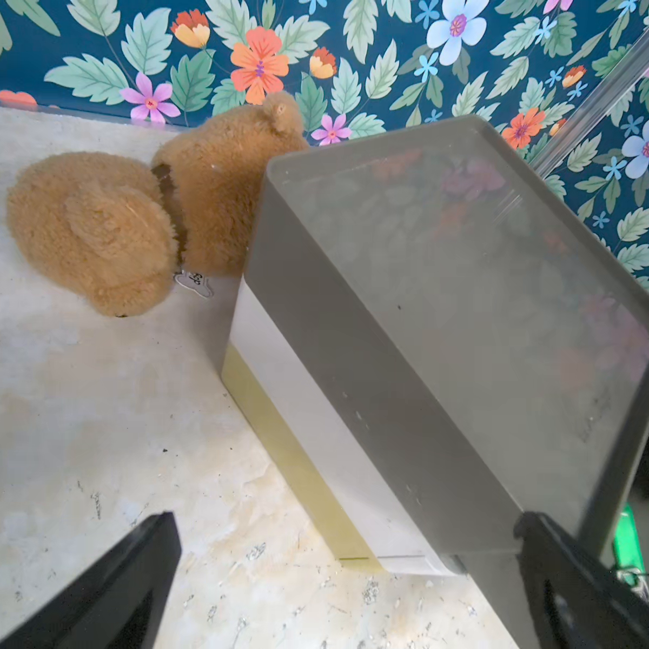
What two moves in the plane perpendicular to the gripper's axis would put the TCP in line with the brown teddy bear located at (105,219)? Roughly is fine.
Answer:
0.16 m left; 0.04 m up
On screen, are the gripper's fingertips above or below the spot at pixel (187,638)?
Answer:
above
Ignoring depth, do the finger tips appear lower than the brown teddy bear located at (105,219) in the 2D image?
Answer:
yes
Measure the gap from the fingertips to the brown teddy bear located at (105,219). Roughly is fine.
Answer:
0.24 m
